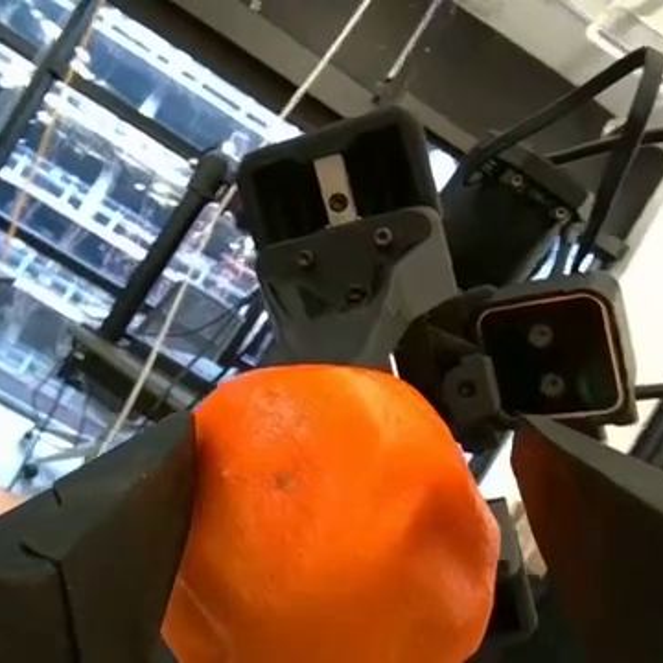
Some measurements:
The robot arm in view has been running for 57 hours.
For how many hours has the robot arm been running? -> 57 hours
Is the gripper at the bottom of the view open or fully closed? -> Open, with its fingers apart
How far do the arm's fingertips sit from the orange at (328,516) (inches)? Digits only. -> 0.8
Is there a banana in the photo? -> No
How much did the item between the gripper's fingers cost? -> I can't tell its price from the photo.
